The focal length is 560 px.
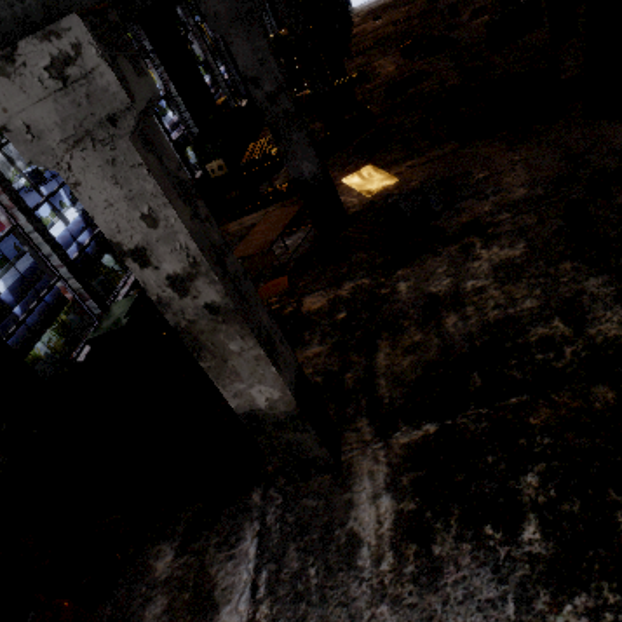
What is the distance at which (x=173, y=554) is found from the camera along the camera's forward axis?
17.7 feet

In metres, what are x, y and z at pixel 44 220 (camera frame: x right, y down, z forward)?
(-9.93, -3.13, 23.65)

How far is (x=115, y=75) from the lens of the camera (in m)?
3.72

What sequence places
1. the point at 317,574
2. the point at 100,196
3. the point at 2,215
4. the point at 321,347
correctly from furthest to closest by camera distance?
the point at 2,215, the point at 321,347, the point at 317,574, the point at 100,196

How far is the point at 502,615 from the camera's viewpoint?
135 inches

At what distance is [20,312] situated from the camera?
10274 mm

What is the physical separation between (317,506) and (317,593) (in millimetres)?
923

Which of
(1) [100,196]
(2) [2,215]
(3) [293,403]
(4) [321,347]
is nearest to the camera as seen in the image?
(1) [100,196]

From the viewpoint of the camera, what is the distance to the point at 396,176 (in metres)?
11.4

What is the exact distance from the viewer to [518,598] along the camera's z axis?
347 centimetres

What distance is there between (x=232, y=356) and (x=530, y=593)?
2.92 m

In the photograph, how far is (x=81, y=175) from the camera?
4028 mm

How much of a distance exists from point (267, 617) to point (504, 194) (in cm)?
706

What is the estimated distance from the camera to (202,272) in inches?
170

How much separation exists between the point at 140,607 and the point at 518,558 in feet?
11.4

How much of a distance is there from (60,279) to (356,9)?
37.2 meters

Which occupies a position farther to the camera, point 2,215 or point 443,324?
point 2,215

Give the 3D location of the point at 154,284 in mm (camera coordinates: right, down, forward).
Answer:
(-1125, -147, 4398)

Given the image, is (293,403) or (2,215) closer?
(293,403)

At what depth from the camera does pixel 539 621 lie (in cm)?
328

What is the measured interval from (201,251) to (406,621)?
10.1 ft

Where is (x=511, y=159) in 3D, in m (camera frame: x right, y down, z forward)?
(3.48, -2.52, 9.74)

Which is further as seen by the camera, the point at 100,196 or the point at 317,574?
the point at 317,574
